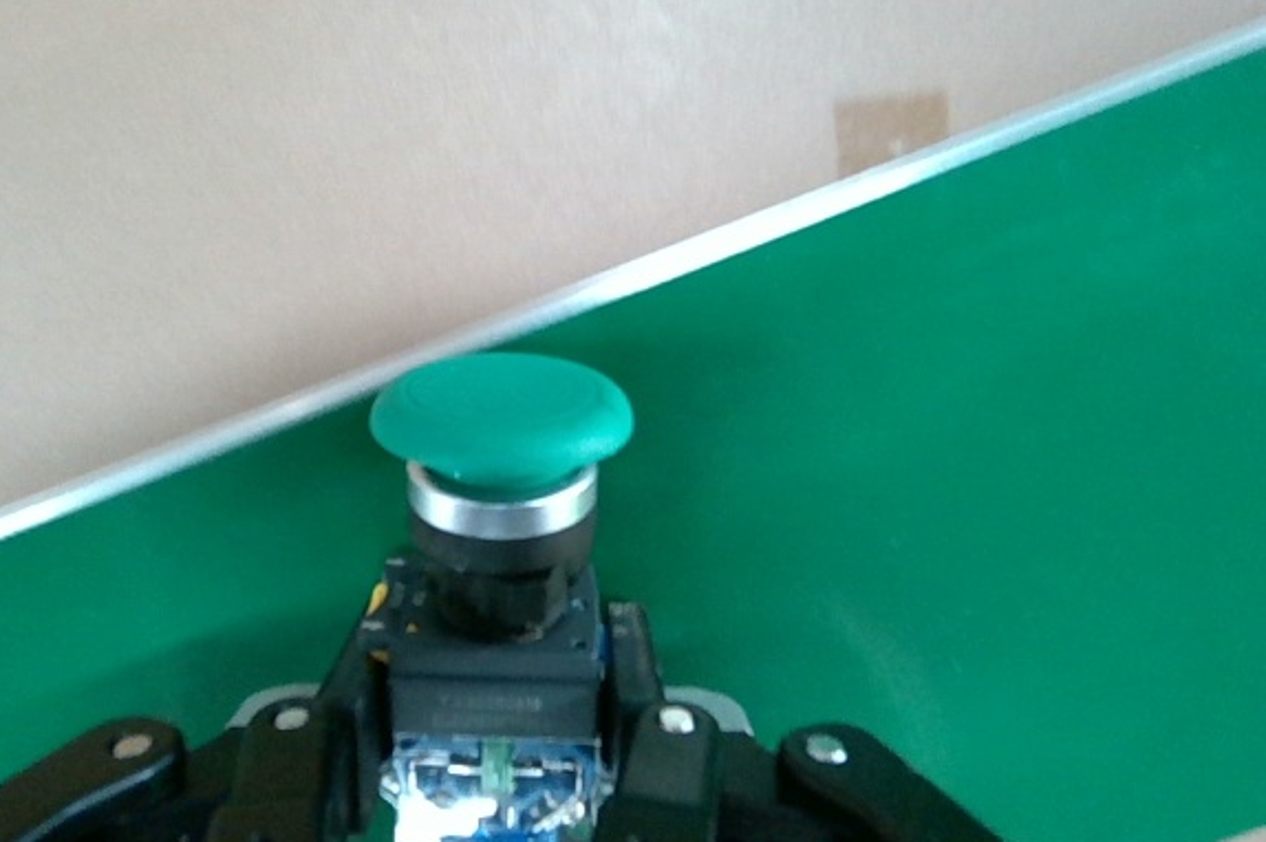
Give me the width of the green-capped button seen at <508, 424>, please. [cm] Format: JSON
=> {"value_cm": 3.8}
